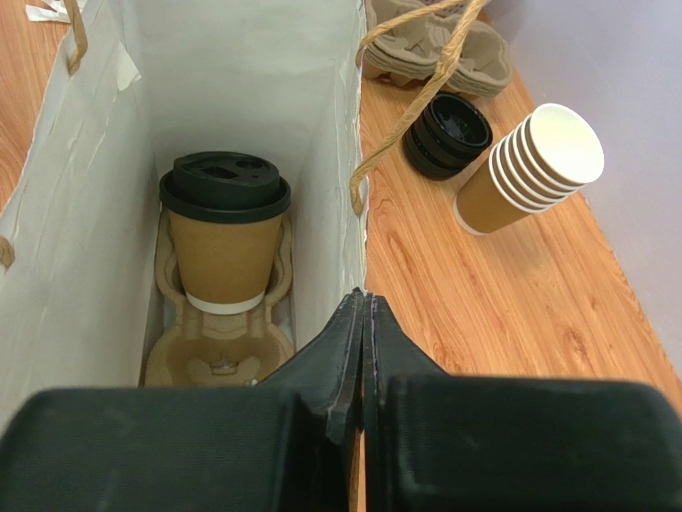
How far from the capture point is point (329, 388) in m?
0.08

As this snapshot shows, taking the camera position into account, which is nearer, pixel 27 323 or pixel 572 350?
pixel 27 323

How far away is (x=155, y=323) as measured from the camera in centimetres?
34.9

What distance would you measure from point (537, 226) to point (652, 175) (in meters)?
0.16

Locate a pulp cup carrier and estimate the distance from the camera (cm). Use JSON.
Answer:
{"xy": [218, 357], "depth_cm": 35.1}

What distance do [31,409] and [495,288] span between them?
0.54 meters

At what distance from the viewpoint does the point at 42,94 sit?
0.42 metres

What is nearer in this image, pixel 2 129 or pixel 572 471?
pixel 572 471

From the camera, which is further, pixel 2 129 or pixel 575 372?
pixel 575 372

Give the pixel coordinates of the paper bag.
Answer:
(74,267)

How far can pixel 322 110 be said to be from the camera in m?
0.29

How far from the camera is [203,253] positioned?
31.2 cm

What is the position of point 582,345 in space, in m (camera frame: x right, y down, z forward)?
(0.298, 0.110, 0.548)

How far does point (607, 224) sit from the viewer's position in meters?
0.64

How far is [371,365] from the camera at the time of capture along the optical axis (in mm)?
90

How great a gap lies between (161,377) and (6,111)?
28.0 cm

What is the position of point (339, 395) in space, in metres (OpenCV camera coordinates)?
(0.000, 0.022, 0.073)

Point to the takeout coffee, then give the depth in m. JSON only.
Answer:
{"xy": [224, 250], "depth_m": 0.309}

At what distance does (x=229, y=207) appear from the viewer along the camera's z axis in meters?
0.29

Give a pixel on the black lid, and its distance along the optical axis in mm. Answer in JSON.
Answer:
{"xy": [224, 182], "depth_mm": 289}

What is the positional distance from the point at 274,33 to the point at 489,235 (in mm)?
391
